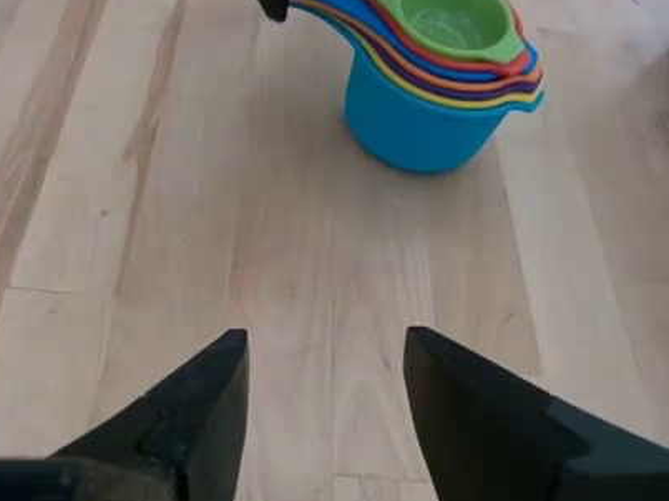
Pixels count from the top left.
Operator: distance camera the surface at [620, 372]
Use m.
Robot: Its depth is about 0.25 m.
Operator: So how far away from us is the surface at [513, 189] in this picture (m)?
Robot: Roughly 0.30 m.
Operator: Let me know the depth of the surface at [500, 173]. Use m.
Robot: About 0.30 m from the camera.
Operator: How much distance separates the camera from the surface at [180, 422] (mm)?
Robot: I'd say 65 mm.
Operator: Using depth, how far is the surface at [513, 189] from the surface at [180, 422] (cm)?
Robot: Roughly 27 cm.
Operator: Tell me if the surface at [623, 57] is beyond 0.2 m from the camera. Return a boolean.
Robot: true
